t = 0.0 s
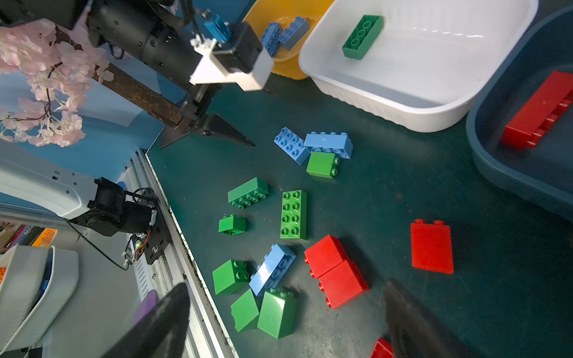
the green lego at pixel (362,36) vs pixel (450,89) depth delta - 0.07 m
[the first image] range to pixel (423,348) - 0.07 m
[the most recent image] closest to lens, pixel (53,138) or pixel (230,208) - pixel (230,208)
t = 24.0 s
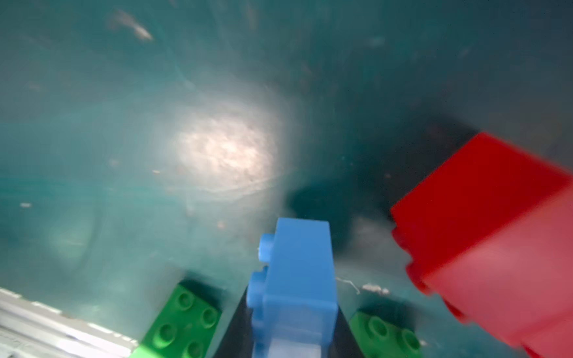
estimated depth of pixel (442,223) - 0.07 m
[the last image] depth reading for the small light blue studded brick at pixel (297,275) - 0.07 m
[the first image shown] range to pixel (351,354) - 0.24 m
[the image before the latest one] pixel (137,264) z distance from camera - 0.50 m
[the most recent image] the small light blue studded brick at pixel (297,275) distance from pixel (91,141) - 0.10 m
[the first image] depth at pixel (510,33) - 0.24 m
